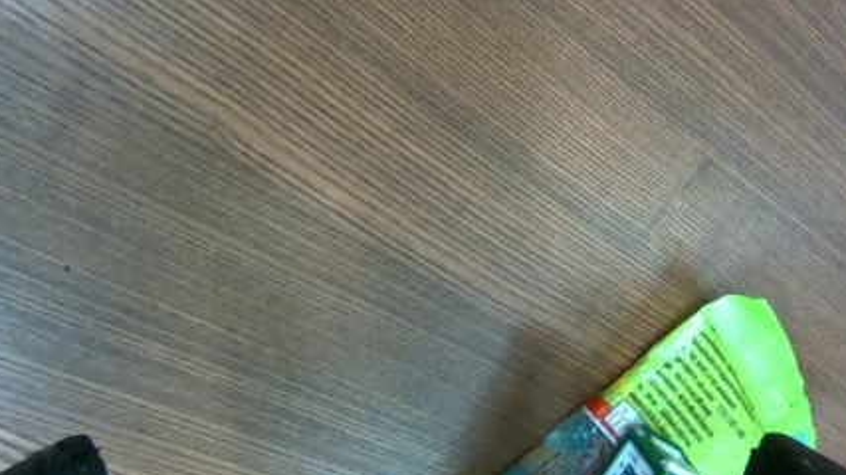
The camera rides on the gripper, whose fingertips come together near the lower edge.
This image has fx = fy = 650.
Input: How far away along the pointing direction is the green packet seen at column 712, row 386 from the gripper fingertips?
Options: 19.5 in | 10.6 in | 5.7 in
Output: 5.7 in
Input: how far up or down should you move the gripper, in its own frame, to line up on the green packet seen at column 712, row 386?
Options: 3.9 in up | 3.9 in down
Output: 3.9 in down
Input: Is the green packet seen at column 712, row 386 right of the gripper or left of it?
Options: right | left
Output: right
